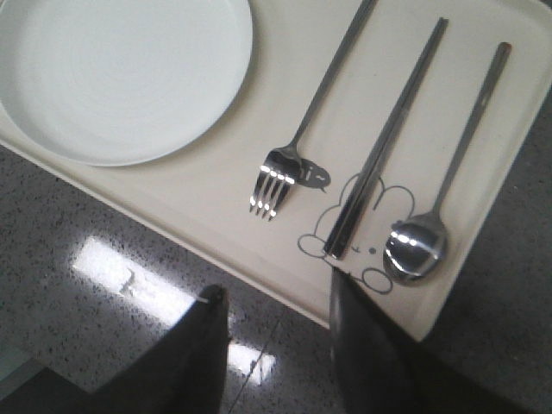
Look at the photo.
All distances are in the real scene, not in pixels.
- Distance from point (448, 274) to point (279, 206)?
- Looks like 11.6 centimetres.
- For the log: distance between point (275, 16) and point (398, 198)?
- Just about 16.2 centimetres.
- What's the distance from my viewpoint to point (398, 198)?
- 28.7 centimetres or so.
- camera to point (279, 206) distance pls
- I'd estimate 29.0 centimetres.
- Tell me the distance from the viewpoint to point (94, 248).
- I'd say 29.2 centimetres.
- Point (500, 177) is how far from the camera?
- Around 27.8 centimetres.
